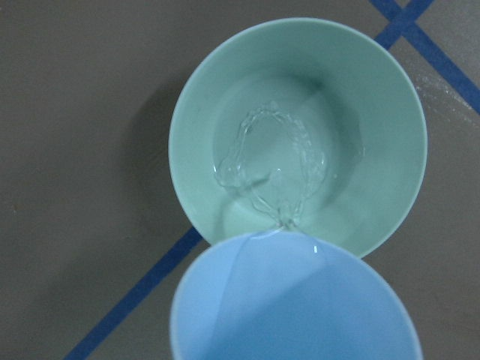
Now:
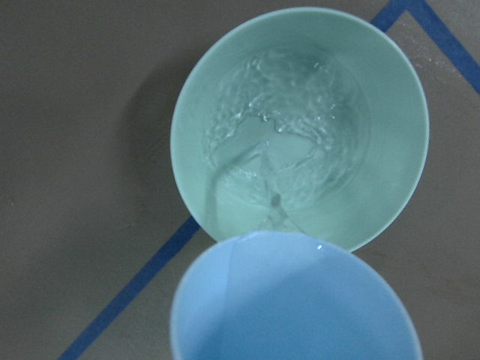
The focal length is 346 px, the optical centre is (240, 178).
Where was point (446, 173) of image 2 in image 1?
[451, 196]
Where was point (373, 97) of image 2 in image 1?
[371, 113]
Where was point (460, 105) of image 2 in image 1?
[460, 126]
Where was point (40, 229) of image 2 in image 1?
[40, 237]
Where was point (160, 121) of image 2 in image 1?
[164, 134]
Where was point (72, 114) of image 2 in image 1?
[81, 124]
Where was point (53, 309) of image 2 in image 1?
[44, 323]
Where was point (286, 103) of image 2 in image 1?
[286, 119]
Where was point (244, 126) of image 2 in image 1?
[244, 140]
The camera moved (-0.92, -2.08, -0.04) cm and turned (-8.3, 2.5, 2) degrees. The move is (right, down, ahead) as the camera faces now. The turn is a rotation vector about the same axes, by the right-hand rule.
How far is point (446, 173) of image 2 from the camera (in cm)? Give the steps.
Match in image 1: (451, 196)
Lens distortion: small
Without the rotation = (451, 196) rotated by (8.3, -2.5, -2) degrees = (431, 139)
Parallax in y = 139 − 173 = -34 px
Pixels from centre = 139 − 178 = -39 px
Depth = (focal length × move down − pixels from centre × move ahead) / parallax = (346 × (-2.08) − (-39) × (-0.04)) / (-34) = (-719.68 − 1.56) / (-34) = -721.24 / (-34) = 21.2 cm
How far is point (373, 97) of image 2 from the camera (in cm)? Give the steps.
Match in image 1: (371, 113)
Lens distortion: small
Without the rotation = (371, 113) rotated by (8.3, -2.5, -2) degrees = (356, 56)
Parallax in y = 56 − 97 = -41 px
Pixels from centre = 56 − 178 = -122 px
Depth = (focal length × move down − pixels from centre × move ahead) / parallax = (346 × (-2.08) − (-122) × (-0.04)) / (-41) = (-719.68 − 4.88) / (-41) = -724.56 / (-41) = 17.7 cm
